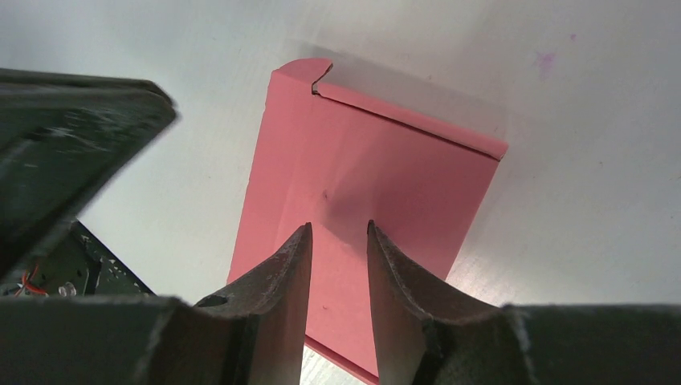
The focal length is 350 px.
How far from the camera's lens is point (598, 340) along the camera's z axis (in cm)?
3.1

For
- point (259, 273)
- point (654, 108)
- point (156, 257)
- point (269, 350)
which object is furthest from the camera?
point (156, 257)

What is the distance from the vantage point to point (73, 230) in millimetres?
283

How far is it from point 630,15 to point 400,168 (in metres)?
0.10

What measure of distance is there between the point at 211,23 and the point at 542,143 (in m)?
0.18

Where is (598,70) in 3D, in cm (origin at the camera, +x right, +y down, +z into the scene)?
(9.5, -4.5, 12.8)

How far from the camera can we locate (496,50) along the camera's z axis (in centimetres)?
13.9

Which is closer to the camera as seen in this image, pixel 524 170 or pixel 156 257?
pixel 524 170

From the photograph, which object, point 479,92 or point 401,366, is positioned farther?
point 479,92

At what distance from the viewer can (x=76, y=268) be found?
11.24 inches

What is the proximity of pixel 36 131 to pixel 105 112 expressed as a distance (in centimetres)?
1.7

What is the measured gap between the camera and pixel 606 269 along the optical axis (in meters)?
0.14

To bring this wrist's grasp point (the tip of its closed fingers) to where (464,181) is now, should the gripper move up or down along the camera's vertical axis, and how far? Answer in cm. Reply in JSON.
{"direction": "up", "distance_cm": 2.1}

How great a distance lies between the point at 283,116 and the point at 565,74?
11.4cm

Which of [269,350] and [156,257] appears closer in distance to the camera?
[269,350]

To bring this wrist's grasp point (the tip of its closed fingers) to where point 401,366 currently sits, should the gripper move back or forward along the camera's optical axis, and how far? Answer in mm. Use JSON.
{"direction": "back", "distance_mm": 82}

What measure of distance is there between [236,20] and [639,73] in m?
0.18

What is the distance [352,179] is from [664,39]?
121 millimetres

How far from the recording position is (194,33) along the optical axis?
0.20m

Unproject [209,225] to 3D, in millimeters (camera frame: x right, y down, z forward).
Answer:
(-87, 21, 224)

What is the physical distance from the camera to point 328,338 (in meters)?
0.17

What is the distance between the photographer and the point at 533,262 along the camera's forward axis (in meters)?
0.15

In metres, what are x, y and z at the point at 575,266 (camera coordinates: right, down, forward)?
(0.098, 0.031, 0.145)

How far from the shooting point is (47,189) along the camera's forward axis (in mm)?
105

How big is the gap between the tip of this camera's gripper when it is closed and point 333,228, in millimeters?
8

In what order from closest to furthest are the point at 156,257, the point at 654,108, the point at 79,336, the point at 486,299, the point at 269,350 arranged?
the point at 79,336 < the point at 269,350 < the point at 654,108 < the point at 486,299 < the point at 156,257

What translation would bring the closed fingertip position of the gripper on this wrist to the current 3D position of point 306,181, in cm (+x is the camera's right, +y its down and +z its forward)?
(-1.5, -2.2, 0.7)
